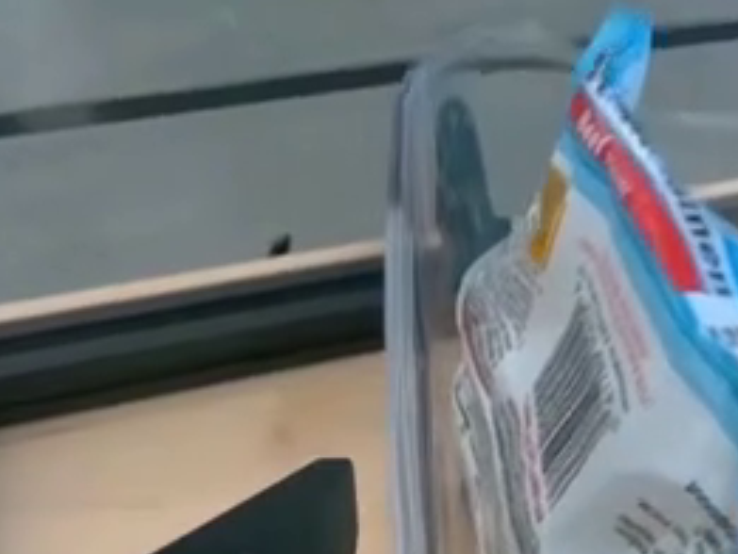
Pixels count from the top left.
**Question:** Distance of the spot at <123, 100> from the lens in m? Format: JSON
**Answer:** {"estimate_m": 2.03}

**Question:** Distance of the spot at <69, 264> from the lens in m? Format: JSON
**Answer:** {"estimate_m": 1.69}

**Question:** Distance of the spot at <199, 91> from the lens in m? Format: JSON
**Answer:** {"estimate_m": 2.04}

